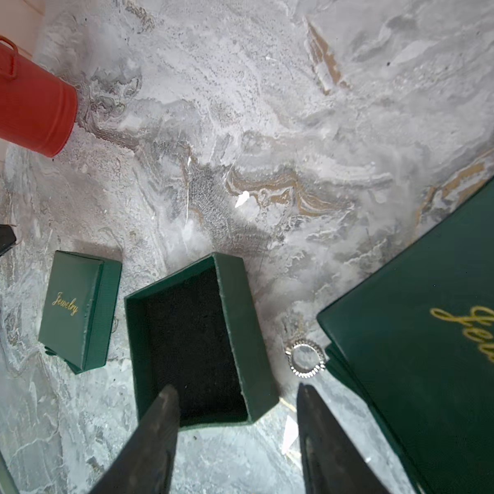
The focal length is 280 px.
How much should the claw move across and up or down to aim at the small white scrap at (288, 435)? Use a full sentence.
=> To center the small white scrap at (288, 435) on the tool axis, the gripper moves 2.5 centimetres right and 6.7 centimetres down.
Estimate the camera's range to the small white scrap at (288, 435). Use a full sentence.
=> Seen from the camera, the small white scrap at (288, 435) lies at a depth of 15.1 centimetres.
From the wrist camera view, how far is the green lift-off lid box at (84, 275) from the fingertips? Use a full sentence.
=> Distance from the claw tips to the green lift-off lid box at (84, 275) is estimated at 19.7 centimetres.
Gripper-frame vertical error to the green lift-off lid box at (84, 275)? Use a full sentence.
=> The up/down offset of the green lift-off lid box at (84, 275) from the tool axis, in gripper coordinates, is 4.1 centimetres down.
